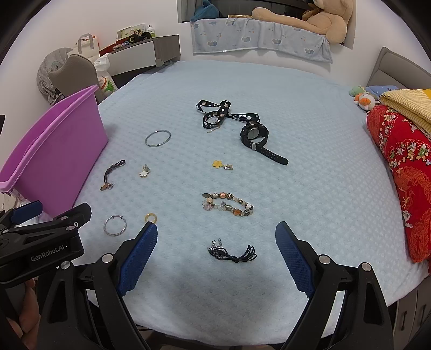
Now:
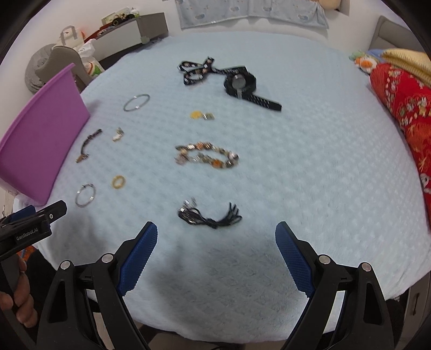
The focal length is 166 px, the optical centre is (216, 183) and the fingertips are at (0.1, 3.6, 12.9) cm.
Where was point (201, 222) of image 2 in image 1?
[226, 258]
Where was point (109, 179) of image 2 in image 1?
[140, 215]
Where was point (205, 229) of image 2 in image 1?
[229, 263]
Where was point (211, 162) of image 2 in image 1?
[232, 211]
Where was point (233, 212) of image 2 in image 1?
[250, 251]
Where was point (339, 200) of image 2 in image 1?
[325, 241]
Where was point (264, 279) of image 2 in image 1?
[270, 297]
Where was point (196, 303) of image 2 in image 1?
[221, 315]
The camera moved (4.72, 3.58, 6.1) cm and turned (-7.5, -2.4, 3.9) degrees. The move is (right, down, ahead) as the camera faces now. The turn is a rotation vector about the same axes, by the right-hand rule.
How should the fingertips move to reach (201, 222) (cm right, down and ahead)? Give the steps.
In image 1: (226, 258)
Lens distortion: small
Without the rotation = (226, 258) rotated by (7.5, 2.4, -3.9) degrees = (237, 232)
Disparity in x = 237 − 201 = 36 px
Pixels from centre = 237 − 216 = 21 px
Depth = (focal length × move right − pixels from centre × move ahead) ÷ disparity = (166 × 4.72 − 21 × 6.1) ÷ 36 = (783.52 − 128.1) ÷ 36 = 655.42 ÷ 36 = 18.2 cm
Right of the camera = (x − centre x) × depth ÷ focal length = (201 − 216) × 18.2 ÷ 166 = -1.6 cm
Down from the camera = (y − centre y) × depth ÷ focal length = (222 − 183) × 18.2 ÷ 166 = 4.3 cm
From the fingertips = (right, down, depth) − fingertips = (-1.6, 4.3, 18.2) − (0.1, 3.6, 12.9) = (-1.7, 0.7, 5.3) cm
Is that point where the fingertips would close? no
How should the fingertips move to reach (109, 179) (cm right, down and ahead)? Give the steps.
In image 1: (140, 215)
Lens distortion: too large to triangulate
Estimated depth ≈ 22.3 cm
Right of the camera ≈ -17.0 cm
Down from the camera ≈ -0.6 cm
From the fingertips = (right, down, depth) − fingertips = (-17.0, -0.6, 22.3) − (0.1, 3.6, 12.9) = (-17.1, -4.2, 9.4) cm
Is that point where the fingertips would close? no
